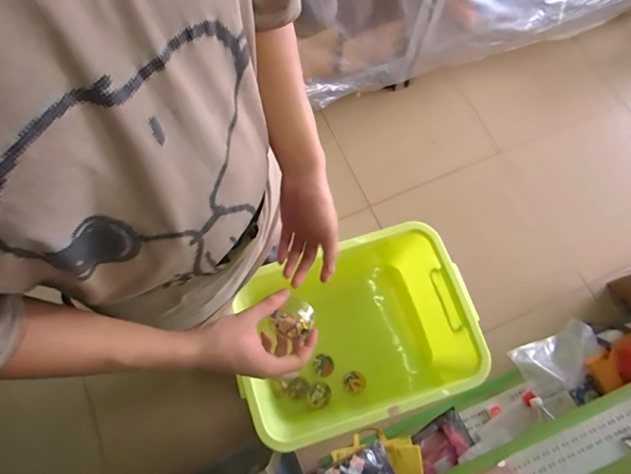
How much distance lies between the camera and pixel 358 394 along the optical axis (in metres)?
1.079

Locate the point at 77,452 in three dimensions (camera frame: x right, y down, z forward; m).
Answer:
(-0.810, 0.731, 1.329)

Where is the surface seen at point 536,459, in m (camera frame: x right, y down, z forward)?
(0.505, 0.509, 0.920)

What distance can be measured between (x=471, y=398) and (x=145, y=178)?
4.257 feet

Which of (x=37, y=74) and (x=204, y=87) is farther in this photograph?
(x=204, y=87)

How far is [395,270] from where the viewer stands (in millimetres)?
1195

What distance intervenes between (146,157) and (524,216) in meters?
1.766

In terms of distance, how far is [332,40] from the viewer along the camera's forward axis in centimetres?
138.0

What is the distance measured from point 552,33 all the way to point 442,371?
1.555 m

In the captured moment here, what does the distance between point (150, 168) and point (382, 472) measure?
112.5 centimetres

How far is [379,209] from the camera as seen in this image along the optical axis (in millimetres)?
1623

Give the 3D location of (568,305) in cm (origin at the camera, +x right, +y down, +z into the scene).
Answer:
(94.1, 25.5, 149.8)

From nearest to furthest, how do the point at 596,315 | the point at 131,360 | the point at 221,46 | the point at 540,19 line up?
the point at 221,46, the point at 131,360, the point at 596,315, the point at 540,19

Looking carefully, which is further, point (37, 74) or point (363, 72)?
point (363, 72)

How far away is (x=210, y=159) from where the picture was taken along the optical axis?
338 millimetres

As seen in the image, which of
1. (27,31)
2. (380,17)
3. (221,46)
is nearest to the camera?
(27,31)

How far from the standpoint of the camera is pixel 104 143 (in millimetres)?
252

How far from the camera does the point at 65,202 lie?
0.254 meters

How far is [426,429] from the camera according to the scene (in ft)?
3.978

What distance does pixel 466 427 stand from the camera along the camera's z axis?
4.031 feet

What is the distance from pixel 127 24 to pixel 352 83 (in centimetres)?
142.7

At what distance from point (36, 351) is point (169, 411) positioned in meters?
1.131

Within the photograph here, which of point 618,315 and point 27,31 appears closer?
point 27,31
